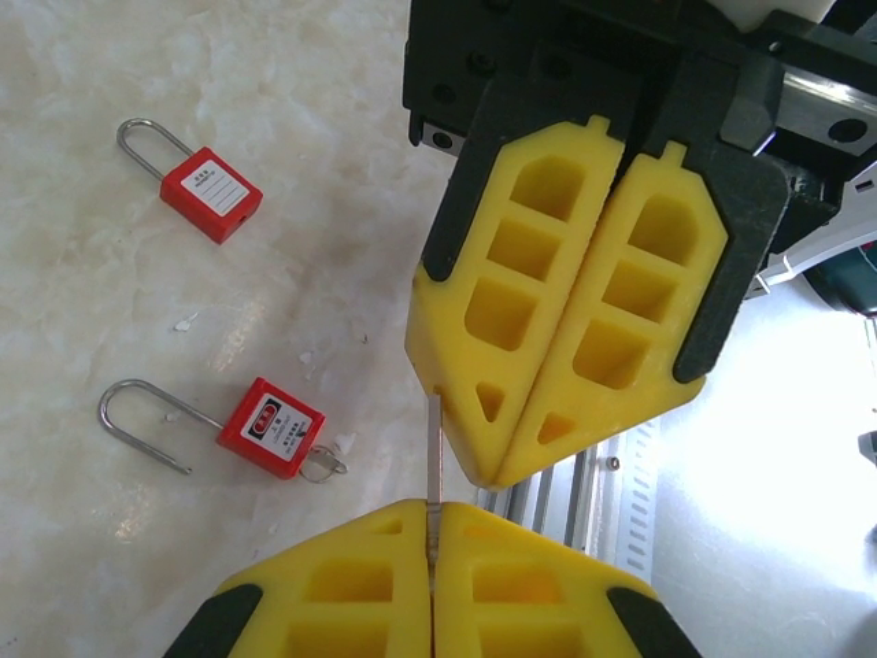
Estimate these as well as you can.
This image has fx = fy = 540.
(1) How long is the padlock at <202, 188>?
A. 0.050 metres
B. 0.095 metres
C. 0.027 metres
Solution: B
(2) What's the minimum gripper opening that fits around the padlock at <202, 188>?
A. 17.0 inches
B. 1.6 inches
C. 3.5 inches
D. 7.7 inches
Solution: B
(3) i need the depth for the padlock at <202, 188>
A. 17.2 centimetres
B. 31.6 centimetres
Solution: B
